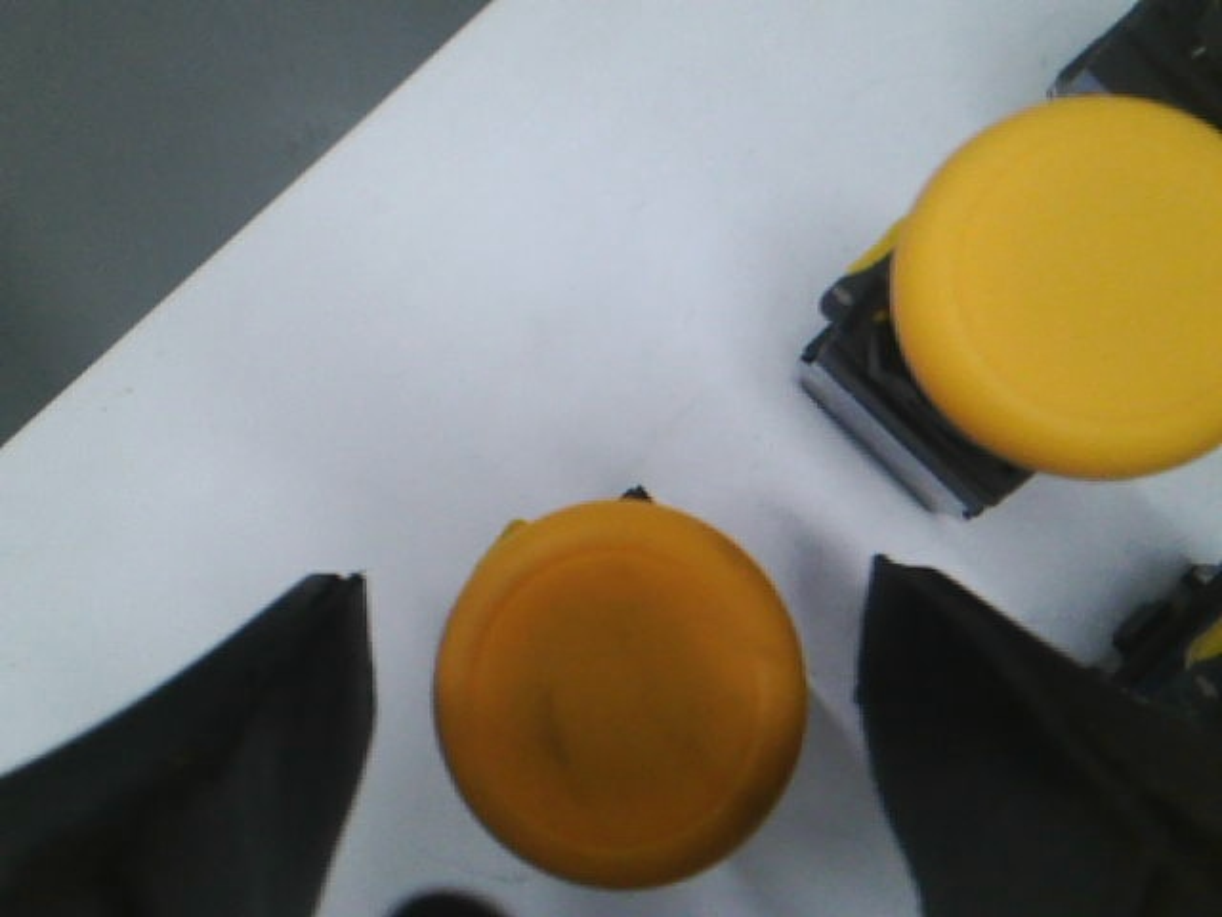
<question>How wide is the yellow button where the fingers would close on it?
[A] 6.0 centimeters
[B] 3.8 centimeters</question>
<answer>B</answer>
